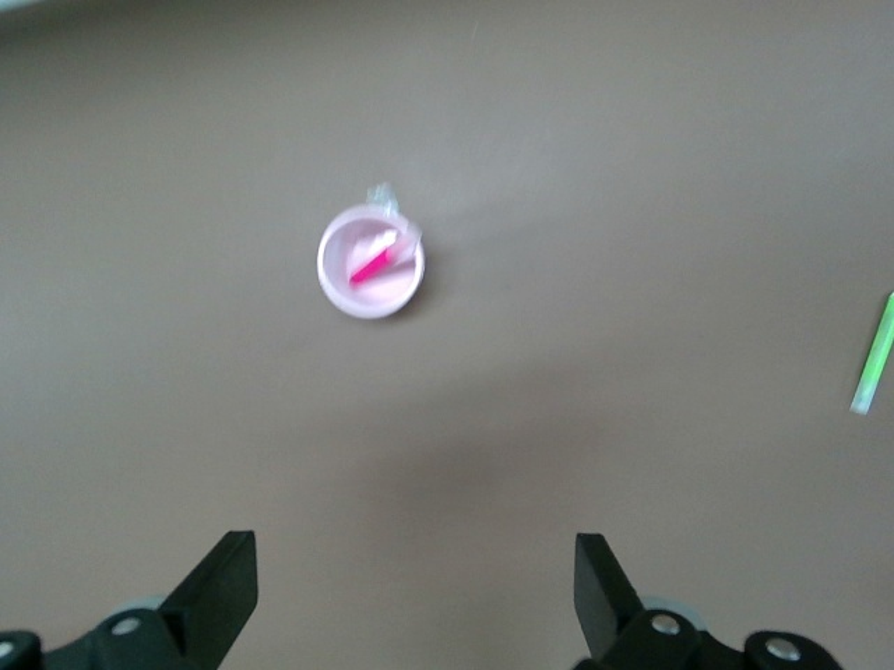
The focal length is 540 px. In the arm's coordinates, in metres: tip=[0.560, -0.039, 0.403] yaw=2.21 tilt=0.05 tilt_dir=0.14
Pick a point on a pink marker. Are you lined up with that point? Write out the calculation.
Pink marker: at (401, 250)
Spot straight below the gripper: (452, 347)
Error right in the image: about -0.047 m
Error up in the image: about 0.101 m
Image right, in the arm's axes = (cos(yaw), sin(yaw)) = (cos(2.21), sin(2.21)) = (-0.597, 0.803)
Image up, in the arm's axes = (-sin(yaw), cos(yaw)) = (-0.803, -0.597)
Move = error right * image right + error up * image up = -0.047 * (-0.597, 0.803) + 0.101 * (-0.803, -0.597) = (-0.053, -0.098) m
New position = tip + move = (0.560, -0.039) + (-0.053, -0.098) = (0.507, -0.137) m
Distance to move = sqrt((-0.053)^2 + (-0.098)^2) = 0.111 m
Lined up (within 0.02 m)? 0.111 >= 0.02, so no
